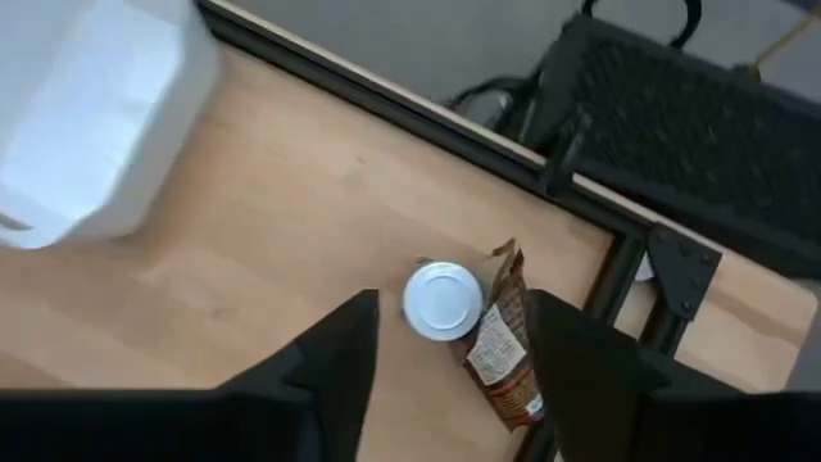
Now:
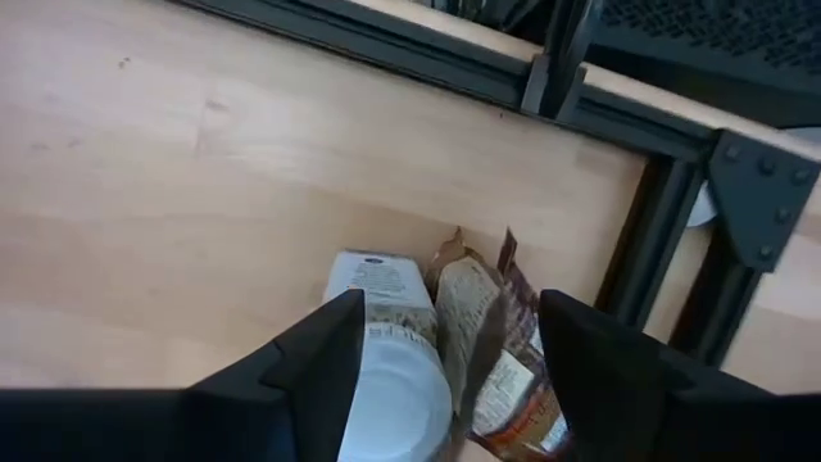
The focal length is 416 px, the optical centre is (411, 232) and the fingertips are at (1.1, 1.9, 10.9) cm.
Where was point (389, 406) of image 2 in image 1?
[449, 294]
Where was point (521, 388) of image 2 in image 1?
[517, 358]
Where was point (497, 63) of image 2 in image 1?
[524, 162]
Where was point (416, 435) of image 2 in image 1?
[461, 316]
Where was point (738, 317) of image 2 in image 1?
[672, 348]
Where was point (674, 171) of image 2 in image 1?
[626, 242]
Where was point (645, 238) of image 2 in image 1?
[608, 282]
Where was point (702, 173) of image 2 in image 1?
[644, 247]
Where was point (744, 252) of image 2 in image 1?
[672, 302]
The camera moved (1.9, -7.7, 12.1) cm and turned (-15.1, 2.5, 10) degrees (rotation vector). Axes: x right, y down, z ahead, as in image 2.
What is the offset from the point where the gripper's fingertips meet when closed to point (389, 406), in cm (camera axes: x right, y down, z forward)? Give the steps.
Same point in image 1: (449, 294)
Lens distortion: small
With the camera's turn undone = (449, 294) rotated by (15.1, -2.5, -10) degrees = (431, 178)
Disparity in y = 178 − 406 = -228 px
Pixels from centre = 178 − 232 = -54 px
Depth = (focal length × move down − pixels from centre × move ahead) / disparity = (416 × (-7.7) − (-54) × 12.1) / (-228) = (-3203.2 − (-653.4)) / (-228) = -2549.8 / (-228) = 11.2 cm
Right of the camera = (x − centre x) × depth / focal length = (389 − 411) × 11.2 / 416 = -0.6 cm
Down from the camera = (y − centre y) × depth / focal length = (406 − 232) × 11.2 / 416 = 4.7 cm
Offset = (right, down, depth) − fingertips = (-0.6, 4.7, 11.2) − (1.1, 1.9, 10.9) = (-1.7, 2.8, 0.3) cm
Would closing now pinch that exact spot? no
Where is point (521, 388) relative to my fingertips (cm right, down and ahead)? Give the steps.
Same point in image 1: (517, 358)
Lens distortion: small
With the camera's turn undone = (517, 358) rotated by (15.1, -2.5, -10) degrees = (504, 227)
Disparity in y = 227 − 388 = -161 px
Pixels from centre = 227 − 232 = -5 px
Depth = (focal length × move down − pixels from centre × move ahead) / disparity = (416 × (-7.7) − (-5) × 12.1) / (-161) = (-3203.2 − (-60.5)) / (-161) = -3142.7 / (-161) = 19.5 cm
Right of the camera = (x − centre x) × depth / focal length = (521 − 411) × 19.5 / 416 = 5.2 cm
Down from the camera = (y − centre y) × depth / focal length = (388 − 232) × 19.5 / 416 = 7.3 cm
Offset = (right, down, depth) − fingertips = (5.2, 7.3, 19.5) − (1.1, 1.9, 10.9) = (4.1, 5.4, 8.6) cm
Would closing now pinch that exact spot? no
